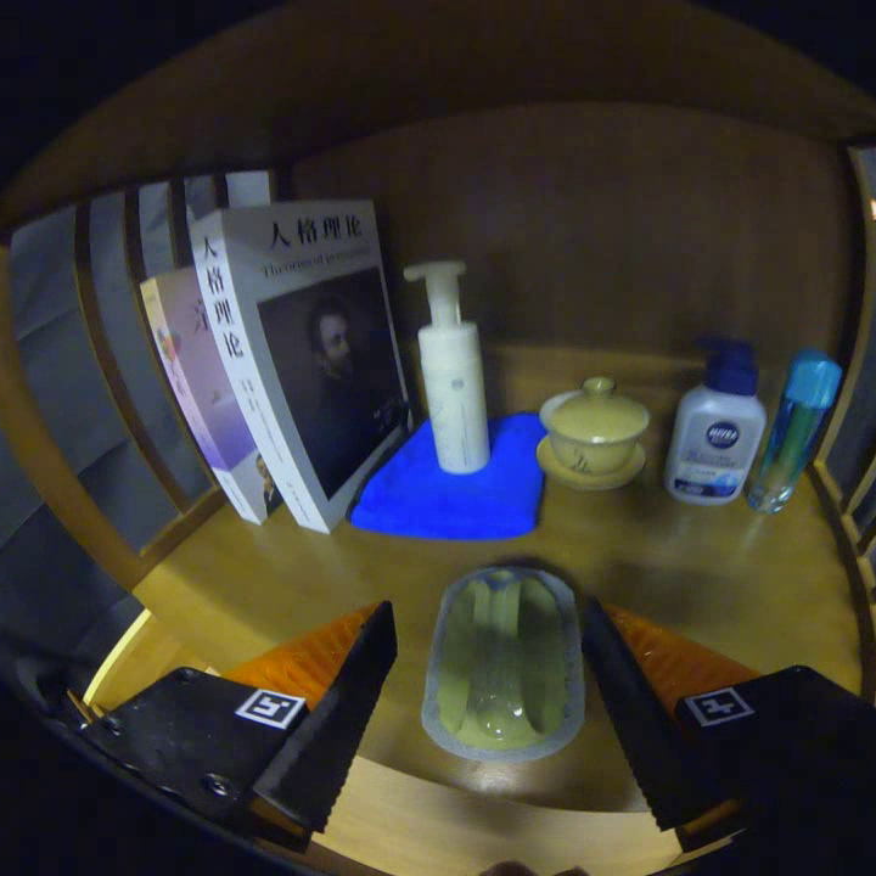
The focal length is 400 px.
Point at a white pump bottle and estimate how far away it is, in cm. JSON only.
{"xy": [453, 377], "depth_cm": 27.2}
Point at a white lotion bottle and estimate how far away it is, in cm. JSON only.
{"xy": [716, 432], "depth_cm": 23.4}
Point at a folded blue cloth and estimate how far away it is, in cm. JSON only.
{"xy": [450, 493], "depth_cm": 28.7}
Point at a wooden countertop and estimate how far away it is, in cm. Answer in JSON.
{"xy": [706, 572], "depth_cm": 22.3}
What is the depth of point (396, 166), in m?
0.26
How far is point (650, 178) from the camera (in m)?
0.21
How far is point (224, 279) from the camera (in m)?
0.17
